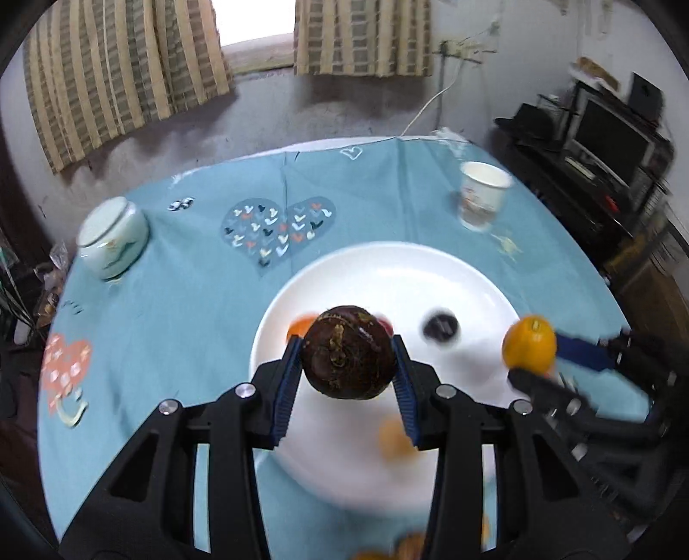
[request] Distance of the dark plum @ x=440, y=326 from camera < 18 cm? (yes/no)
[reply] no
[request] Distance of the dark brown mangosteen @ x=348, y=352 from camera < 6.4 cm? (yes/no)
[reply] no
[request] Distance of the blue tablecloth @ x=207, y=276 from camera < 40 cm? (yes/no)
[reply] yes
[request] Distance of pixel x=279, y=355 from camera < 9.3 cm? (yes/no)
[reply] no
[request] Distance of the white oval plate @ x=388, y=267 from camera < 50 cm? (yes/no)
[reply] yes
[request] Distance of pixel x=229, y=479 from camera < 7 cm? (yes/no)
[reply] yes
